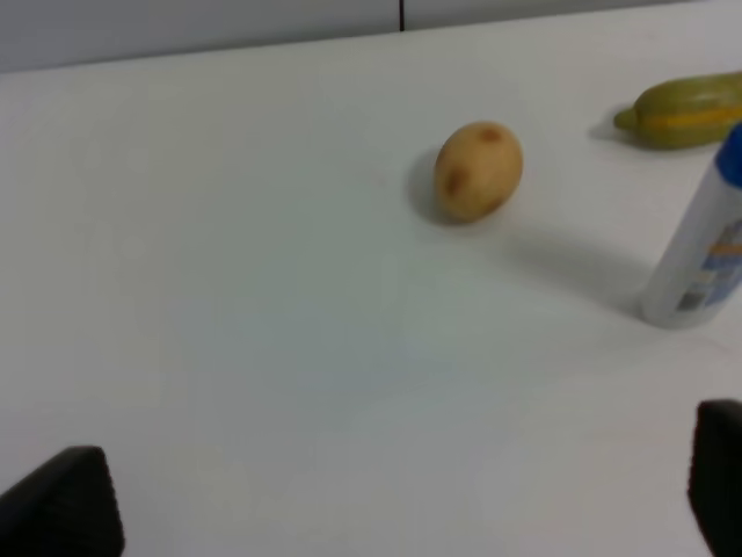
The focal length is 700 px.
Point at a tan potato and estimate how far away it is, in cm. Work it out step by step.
Location: (478, 171)
Endpoints: (478, 122), (478, 219)
Size in pixels = 219 − 122 = 97 px
Real size ≈ 6.4 cm
Depth = focal length × real size / size in pixels = 700 × 6.4 / 97 = 46.2 cm
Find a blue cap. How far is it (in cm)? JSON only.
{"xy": [732, 160], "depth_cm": 30.7}
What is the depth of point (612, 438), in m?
0.390
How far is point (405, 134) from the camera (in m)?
0.550
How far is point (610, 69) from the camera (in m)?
0.565
